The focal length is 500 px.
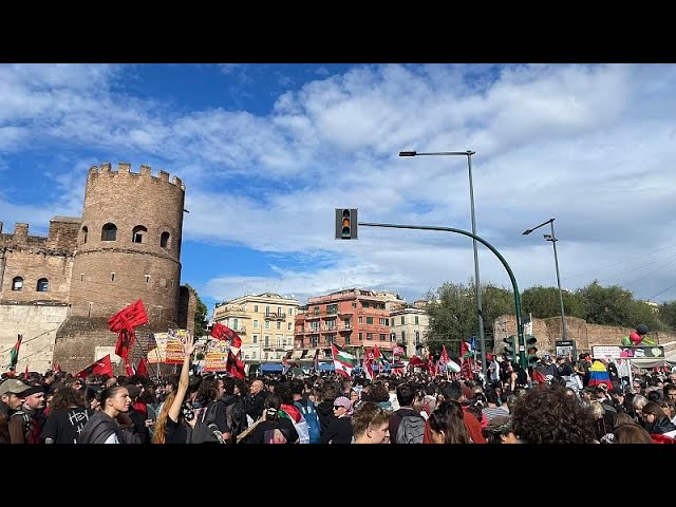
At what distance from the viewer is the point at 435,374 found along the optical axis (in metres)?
20.0

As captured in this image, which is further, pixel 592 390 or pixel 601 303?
pixel 601 303

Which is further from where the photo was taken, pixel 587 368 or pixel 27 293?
pixel 27 293

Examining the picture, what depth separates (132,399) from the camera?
6.78m

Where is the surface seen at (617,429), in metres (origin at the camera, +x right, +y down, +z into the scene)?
(2.05, 1.29, 3.64)

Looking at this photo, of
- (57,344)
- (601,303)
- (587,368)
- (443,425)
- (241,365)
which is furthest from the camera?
(601,303)

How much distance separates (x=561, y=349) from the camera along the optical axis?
20688 mm

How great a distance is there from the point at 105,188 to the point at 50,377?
2229 cm

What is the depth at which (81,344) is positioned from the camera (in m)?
30.1

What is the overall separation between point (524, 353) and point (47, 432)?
1083cm

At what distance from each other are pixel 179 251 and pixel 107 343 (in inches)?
340

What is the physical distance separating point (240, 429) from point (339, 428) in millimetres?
2345

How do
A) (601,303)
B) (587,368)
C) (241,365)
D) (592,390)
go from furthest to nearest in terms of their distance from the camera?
(601,303) > (587,368) > (241,365) > (592,390)

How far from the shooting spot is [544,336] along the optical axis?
44625mm

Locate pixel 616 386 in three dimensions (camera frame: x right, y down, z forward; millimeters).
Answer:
(7380, 3515, 13172)

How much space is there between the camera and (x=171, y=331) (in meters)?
29.1

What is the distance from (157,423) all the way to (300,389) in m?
2.96

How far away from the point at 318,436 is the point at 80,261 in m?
32.8

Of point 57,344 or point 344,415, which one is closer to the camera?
point 344,415

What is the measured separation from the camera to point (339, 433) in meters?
5.51

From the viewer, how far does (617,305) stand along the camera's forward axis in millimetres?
64688

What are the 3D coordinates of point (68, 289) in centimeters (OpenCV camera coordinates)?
(-1881, 254, 3462)

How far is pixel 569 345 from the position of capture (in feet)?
66.5
